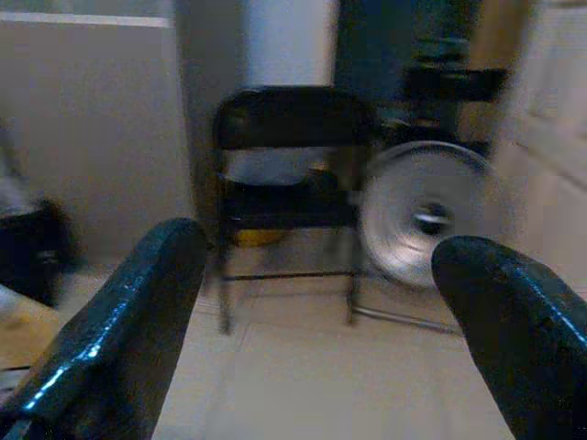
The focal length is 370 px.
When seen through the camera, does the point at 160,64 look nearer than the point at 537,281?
No

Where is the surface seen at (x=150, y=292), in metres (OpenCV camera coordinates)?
(-0.027, 0.015, 0.070)

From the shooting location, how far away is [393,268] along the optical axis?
1071mm

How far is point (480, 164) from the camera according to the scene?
3.439ft

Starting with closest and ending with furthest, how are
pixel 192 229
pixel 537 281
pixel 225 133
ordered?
pixel 537 281 < pixel 192 229 < pixel 225 133

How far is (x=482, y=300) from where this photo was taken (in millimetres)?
82

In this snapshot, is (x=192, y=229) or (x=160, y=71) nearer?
(x=192, y=229)

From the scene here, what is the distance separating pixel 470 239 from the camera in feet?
0.309

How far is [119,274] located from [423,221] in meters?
1.035

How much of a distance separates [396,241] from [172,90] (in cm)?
72.5

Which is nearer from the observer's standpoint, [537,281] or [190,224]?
[537,281]

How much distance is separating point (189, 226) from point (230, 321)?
1.087 m

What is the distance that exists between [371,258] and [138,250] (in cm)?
104.8

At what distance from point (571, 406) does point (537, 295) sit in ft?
0.060

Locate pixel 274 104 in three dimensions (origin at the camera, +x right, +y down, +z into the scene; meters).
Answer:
(-0.043, -0.253, 0.849)

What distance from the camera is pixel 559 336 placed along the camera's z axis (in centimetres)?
6.4

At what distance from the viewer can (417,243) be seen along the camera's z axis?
1.054 metres

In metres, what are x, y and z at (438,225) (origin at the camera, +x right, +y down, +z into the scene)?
(0.399, 0.027, 1.025)

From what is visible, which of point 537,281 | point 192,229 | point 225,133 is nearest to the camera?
point 537,281

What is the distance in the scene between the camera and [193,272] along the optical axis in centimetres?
9.3

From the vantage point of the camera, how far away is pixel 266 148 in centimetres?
92.5

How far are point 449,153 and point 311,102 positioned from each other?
462 mm

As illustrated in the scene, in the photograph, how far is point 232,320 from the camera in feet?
3.693
